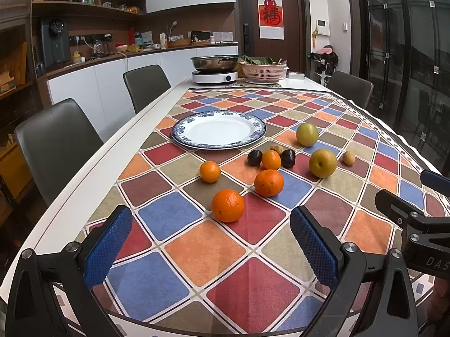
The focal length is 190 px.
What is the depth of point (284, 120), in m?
0.492
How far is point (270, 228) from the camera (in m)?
0.211
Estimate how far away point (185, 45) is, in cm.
196.9
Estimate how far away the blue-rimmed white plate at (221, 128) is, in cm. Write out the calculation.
Actual size ≈ 21.7 cm
Edge pixels: (171, 131), (265, 128)
Apparent size = √((265 - 171)² + (131 - 128)²) = 94 px
Depth = focal length × actual size / apparent size = 190 × 21.7 / 94 = 43.9 cm
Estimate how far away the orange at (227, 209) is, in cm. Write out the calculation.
Actual size ≈ 3.9 cm
Edge pixels: (227, 189), (227, 222)
Apparent size = 222 - 189 = 33 px
Depth = focal length × actual size / apparent size = 190 × 3.9 / 33 = 22.5 cm
